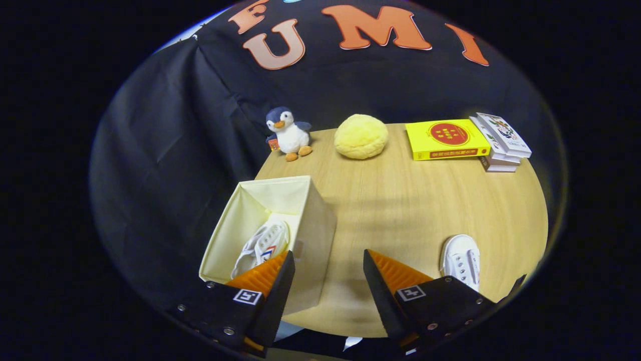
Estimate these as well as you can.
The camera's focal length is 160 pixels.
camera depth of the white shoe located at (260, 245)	32 cm
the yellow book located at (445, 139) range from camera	38 cm
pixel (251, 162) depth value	94 cm
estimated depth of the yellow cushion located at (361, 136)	43 cm
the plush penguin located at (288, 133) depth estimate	54 cm
